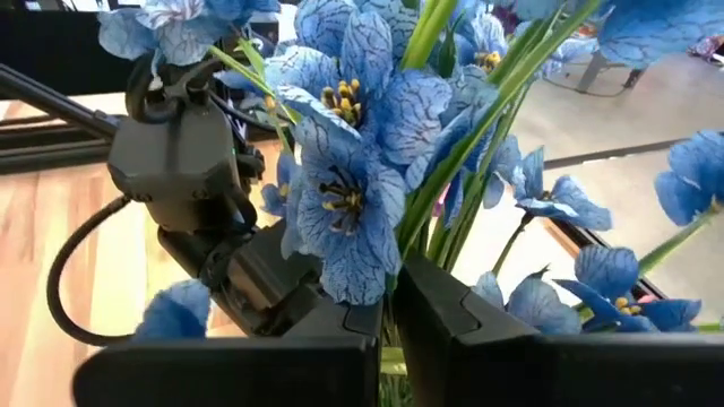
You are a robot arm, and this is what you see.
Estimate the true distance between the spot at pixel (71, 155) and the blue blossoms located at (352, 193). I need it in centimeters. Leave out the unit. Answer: 52.9
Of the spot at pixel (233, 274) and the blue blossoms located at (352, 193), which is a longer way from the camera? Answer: spot at pixel (233, 274)
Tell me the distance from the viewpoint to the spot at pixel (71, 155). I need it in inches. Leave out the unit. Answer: 18.1
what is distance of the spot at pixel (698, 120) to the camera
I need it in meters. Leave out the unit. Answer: 2.796
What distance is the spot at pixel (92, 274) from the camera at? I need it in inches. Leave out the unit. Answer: 14.1
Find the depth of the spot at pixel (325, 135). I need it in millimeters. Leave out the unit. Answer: 74
